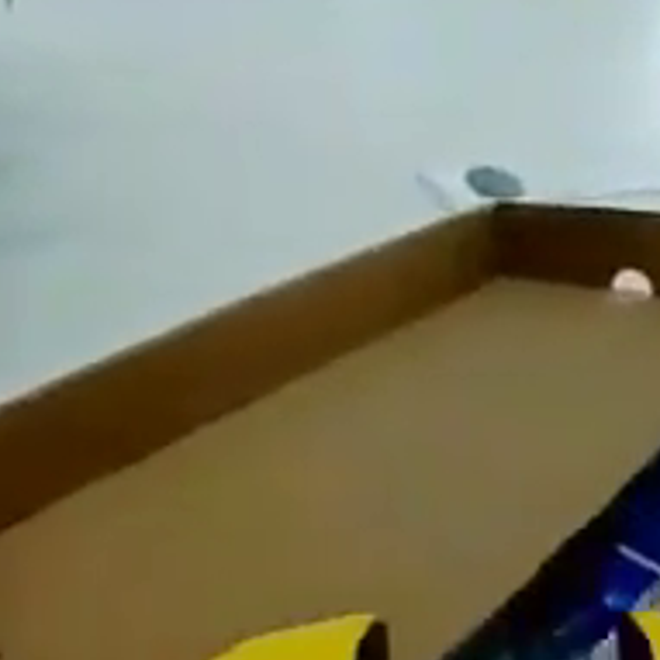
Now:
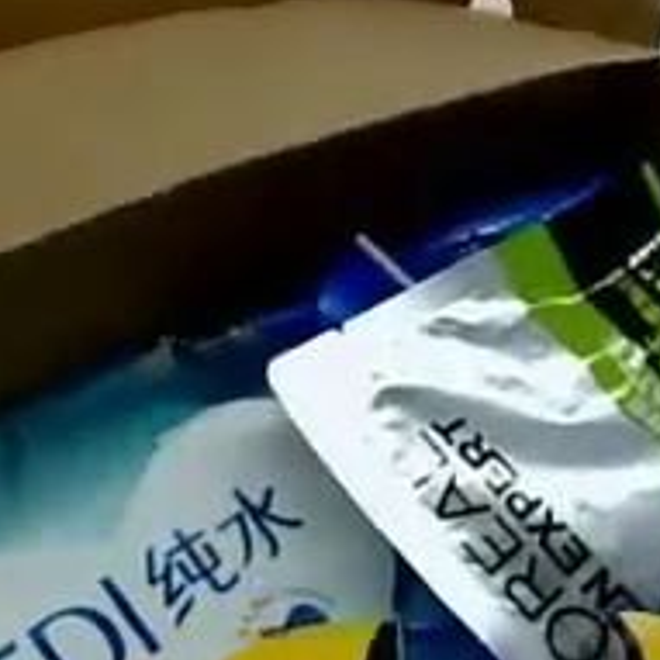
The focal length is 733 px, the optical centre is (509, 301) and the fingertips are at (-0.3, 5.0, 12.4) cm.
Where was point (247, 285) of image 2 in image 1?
[549, 593]
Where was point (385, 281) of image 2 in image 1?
[642, 571]
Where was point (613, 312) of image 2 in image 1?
out of view
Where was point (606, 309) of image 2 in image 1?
out of view
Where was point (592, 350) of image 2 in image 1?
out of view
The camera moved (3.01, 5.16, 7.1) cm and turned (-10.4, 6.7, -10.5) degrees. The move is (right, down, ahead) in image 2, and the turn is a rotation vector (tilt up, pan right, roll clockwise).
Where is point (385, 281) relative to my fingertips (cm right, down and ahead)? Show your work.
Match in image 1: (642, 571)
Lens distortion: too large to triangulate
Depth by eye ≈ 15.8 cm
Right of the camera = (x - centre x) · depth / focal length = (385 - 509) · 15.8 / 733 = -2.7 cm
Down from the camera = (y - centre y) · depth / focal length = (281 - 301) · 15.8 / 733 = -0.4 cm
Offset = (right, down, depth) - fingertips = (-2.7, -0.4, 15.8) - (-0.3, 5.0, 12.4) = (-2.4, -5.4, 3.4) cm
Between the fingers? no
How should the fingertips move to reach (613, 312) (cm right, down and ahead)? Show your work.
Match in image 1: out of view, so can't triangulate
Depth by eye ≈ 17.7 cm
Right of the camera = (x - centre x) · depth / focal length = (613 - 509) · 17.7 / 733 = 2.5 cm
Down from the camera = (y - centre y) · depth / focal length = (312 - 301) · 17.7 / 733 = 0.3 cm
Offset = (right, down, depth) - fingertips = (2.5, 0.3, 17.7) - (-0.3, 5.0, 12.4) = (2.8, -4.7, 5.3) cm
Between the fingers? no
